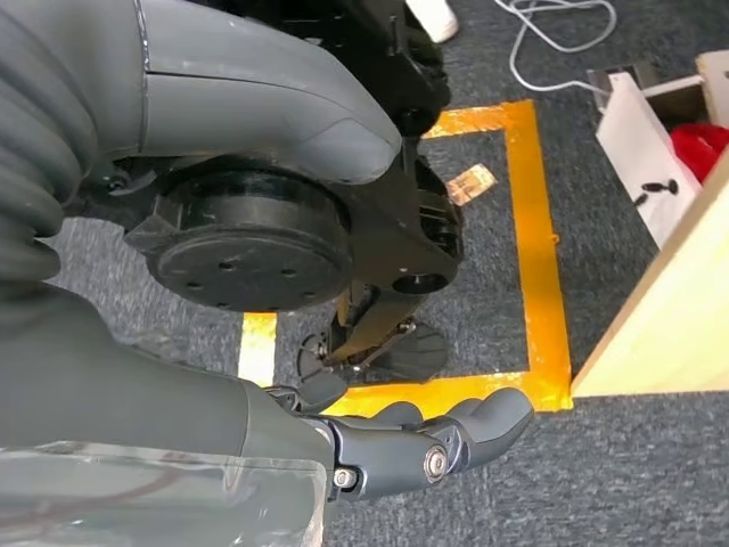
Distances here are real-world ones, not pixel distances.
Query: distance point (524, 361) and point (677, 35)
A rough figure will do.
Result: That's roughly 780 millimetres.
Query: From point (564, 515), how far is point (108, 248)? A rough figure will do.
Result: About 959 millimetres.
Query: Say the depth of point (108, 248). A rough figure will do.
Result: Maybe 1028 millimetres.
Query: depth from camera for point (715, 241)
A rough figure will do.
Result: The camera is 284 millimetres from point (715, 241).
